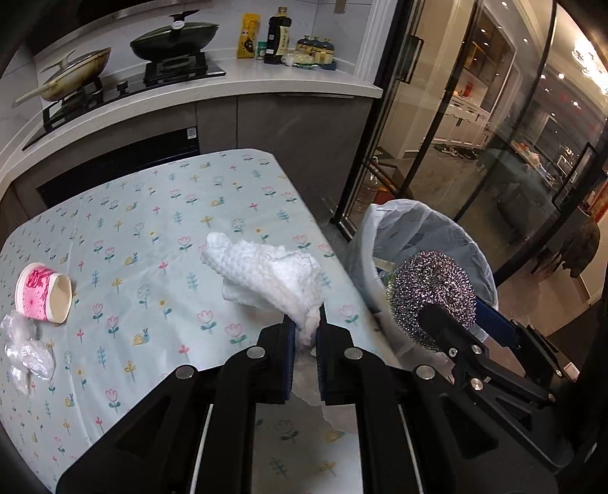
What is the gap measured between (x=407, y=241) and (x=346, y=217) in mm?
879

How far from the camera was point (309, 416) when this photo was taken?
0.157 meters

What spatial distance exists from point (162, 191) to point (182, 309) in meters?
0.191

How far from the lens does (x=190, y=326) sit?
0.619ft

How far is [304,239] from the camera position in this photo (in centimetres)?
27.0

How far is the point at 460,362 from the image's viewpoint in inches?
3.37

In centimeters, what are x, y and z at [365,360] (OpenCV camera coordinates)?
(2.1, 3.9, 7.2)

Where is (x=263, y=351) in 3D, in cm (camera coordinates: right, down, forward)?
(-1.5, 3.7, 7.7)

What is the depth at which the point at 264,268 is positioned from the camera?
4.53 inches

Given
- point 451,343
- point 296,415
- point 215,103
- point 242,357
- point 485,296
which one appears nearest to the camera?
point 242,357

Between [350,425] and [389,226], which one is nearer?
[350,425]

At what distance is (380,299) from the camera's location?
0.226m

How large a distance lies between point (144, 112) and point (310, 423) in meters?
0.684

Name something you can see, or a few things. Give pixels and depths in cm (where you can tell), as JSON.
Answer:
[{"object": "clear plastic wrapper", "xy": [27, 349]}, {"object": "pink paper cup", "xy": [43, 292]}, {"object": "kitchen counter", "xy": [265, 87], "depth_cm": 53.2}, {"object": "bin", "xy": [418, 227], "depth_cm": 36.9}, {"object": "crumpled white paper towel", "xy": [265, 274], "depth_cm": 11.3}, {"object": "flowered table", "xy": [151, 227], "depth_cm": 24.8}]

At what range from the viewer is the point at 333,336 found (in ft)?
0.295

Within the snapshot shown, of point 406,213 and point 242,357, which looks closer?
point 242,357

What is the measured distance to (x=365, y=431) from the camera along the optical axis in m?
0.043

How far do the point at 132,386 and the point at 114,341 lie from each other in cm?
5.0
